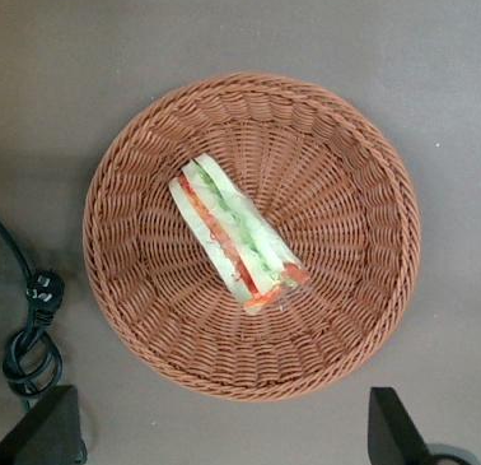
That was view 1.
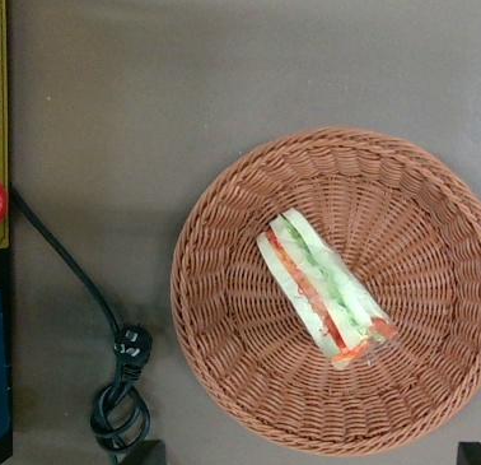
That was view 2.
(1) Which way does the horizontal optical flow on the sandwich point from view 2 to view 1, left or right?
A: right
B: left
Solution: B
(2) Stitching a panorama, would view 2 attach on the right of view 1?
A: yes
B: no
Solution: B
